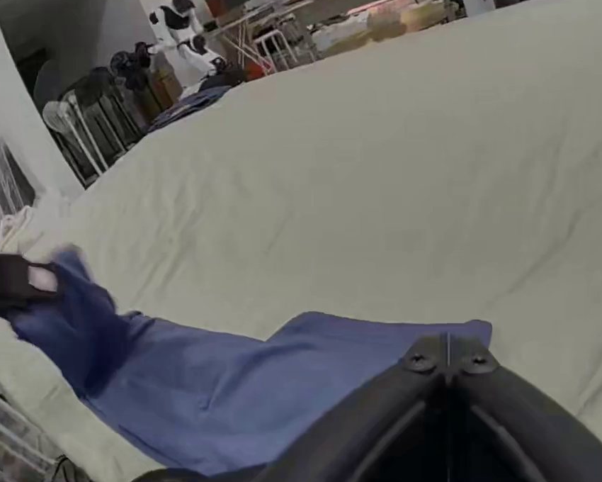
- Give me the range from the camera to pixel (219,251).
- Roughly 21.1 inches.
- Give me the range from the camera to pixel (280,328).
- Roughly 14.5 inches.
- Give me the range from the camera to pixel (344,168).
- Roughly 21.0 inches.
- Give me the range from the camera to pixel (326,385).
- Roughly 11.7 inches.
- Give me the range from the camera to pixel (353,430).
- Roughly 3.5 inches.
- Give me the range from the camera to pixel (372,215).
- Roughly 16.9 inches.
